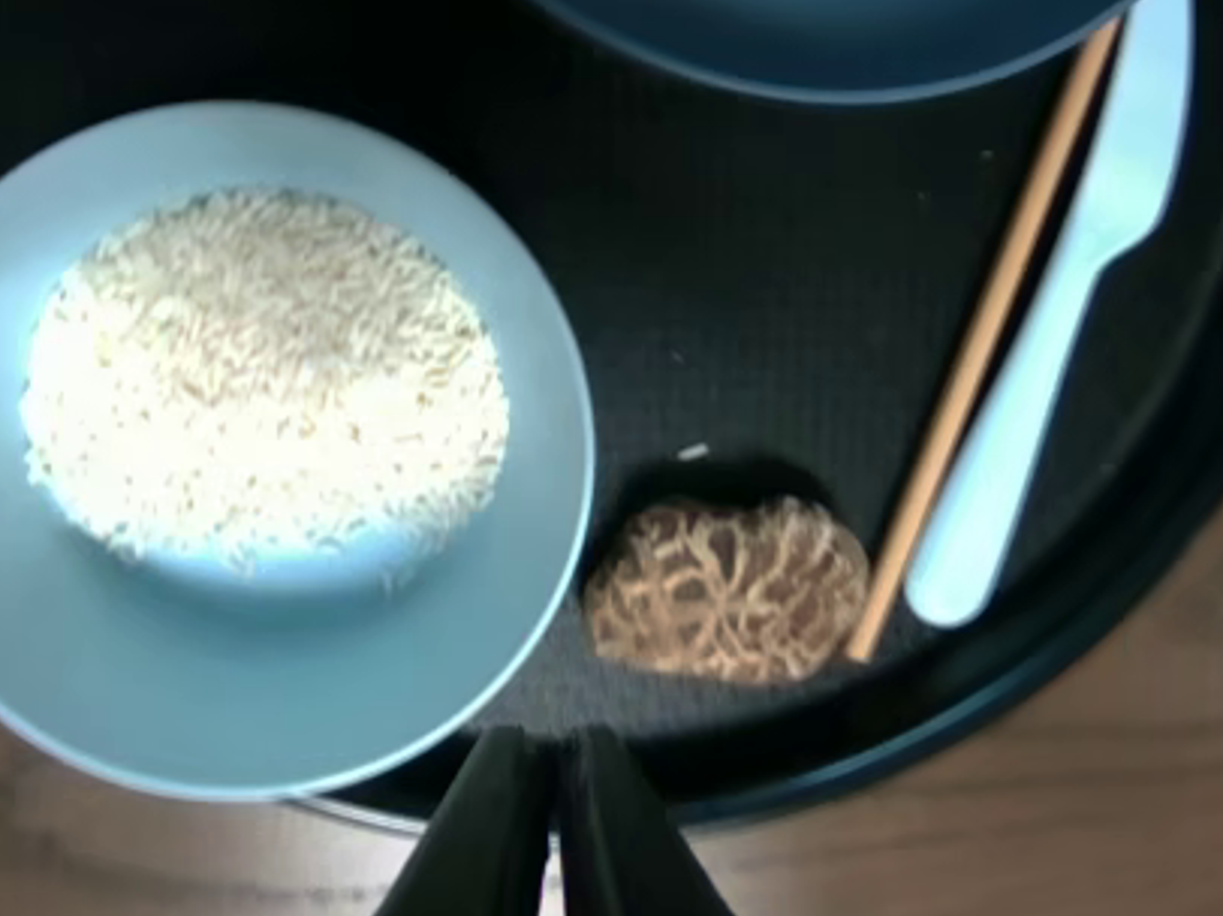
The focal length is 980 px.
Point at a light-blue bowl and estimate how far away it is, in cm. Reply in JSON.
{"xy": [221, 688], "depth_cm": 19.4}
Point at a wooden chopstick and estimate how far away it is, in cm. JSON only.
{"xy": [1082, 82], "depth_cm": 22.8}
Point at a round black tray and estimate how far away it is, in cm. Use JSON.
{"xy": [763, 236], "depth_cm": 22.5}
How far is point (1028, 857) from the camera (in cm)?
25.6
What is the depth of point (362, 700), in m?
0.193
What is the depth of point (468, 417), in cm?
20.7
